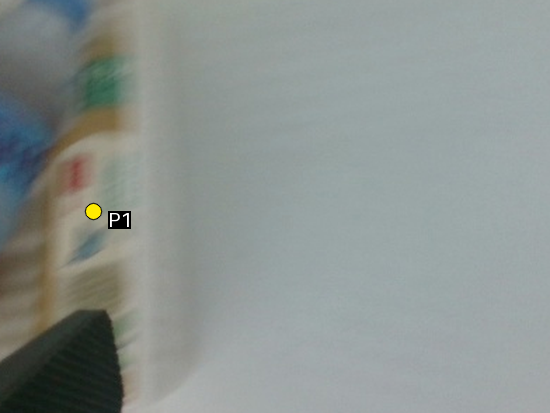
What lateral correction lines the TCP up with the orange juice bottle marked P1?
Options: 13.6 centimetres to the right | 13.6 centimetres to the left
13.6 centimetres to the left

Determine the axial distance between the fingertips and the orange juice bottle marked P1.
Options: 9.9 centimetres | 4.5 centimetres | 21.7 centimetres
21.7 centimetres

